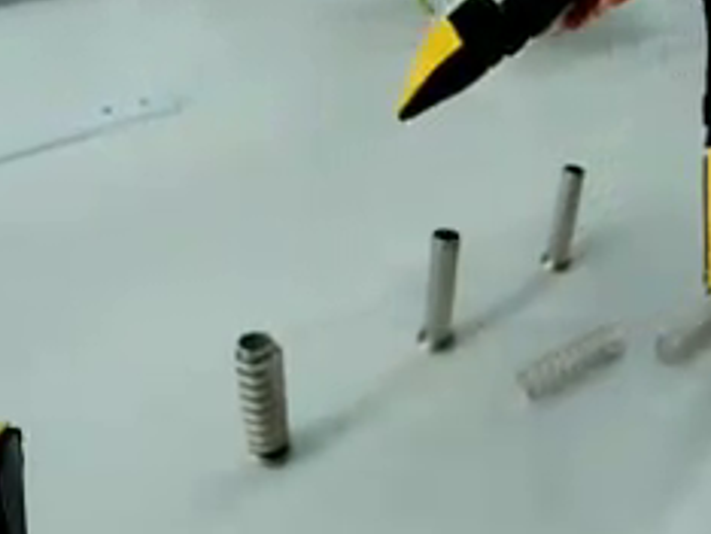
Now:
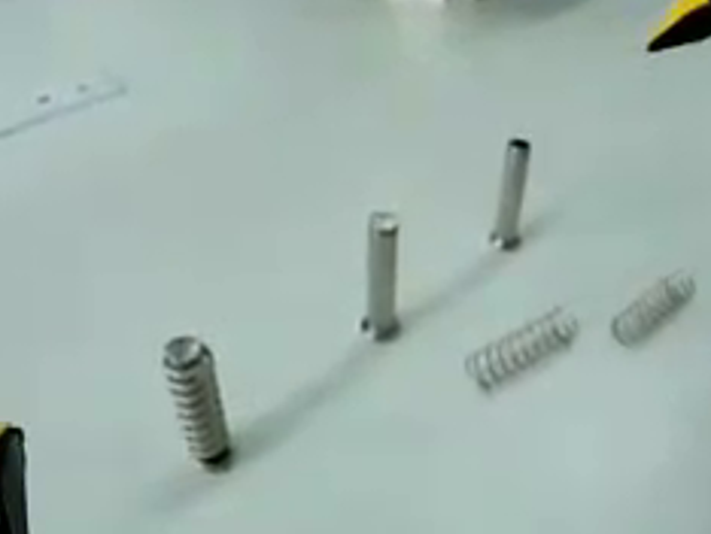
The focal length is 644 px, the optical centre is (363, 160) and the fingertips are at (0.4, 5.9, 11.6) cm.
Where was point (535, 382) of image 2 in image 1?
[581, 397]
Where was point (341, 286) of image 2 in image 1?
[399, 297]
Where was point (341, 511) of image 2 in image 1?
[393, 508]
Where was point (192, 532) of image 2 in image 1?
[246, 526]
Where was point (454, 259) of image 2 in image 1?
[508, 277]
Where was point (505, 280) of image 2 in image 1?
[556, 299]
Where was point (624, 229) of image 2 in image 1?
[671, 255]
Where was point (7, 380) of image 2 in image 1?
[54, 377]
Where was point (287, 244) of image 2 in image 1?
[346, 256]
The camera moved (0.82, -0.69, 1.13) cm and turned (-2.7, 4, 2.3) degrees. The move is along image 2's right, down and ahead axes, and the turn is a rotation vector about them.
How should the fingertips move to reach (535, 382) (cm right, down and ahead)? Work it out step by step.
In image 1: (581, 397)
Lens distortion: too large to triangulate
Depth by eye ≈ 24.5 cm
Right of the camera ≈ 7.0 cm
Down from the camera ≈ 9.1 cm
Offset = (right, down, depth) − fingertips = (7.0, 9.1, 24.5) − (0.4, 5.9, 11.6) = (6.6, 3.2, 12.9) cm
Between the fingers? no
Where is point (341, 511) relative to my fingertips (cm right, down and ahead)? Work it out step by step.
In image 1: (393, 508)
Lens distortion: significant, but it mostly cancels in the depth
Corrected for the turn = (393, 508) rotated by (2.7, -4, -2.3) degrees = (361, 469)
Disparity in y = 469 − 511 = -42 px
Pixels from centre = 469 − 160 = 309 px
Depth = (focal length × move down − pixels from centre × move ahead) ÷ disparity = (644 × (-0.69) − 309 × 1.13) ÷ (-42) = (-444.36 − 349.17) ÷ (-42) = -793.53 ÷ (-42) = 18.9 cm
Right of the camera ≈ -0.7 cm
Down from the camera ≈ 11.6 cm
Offset = (right, down, depth) − fingertips = (-0.7, 11.6, 18.9) − (0.4, 5.9, 11.6) = (-1.1, 5.7, 7.3) cm
Between the fingers? no
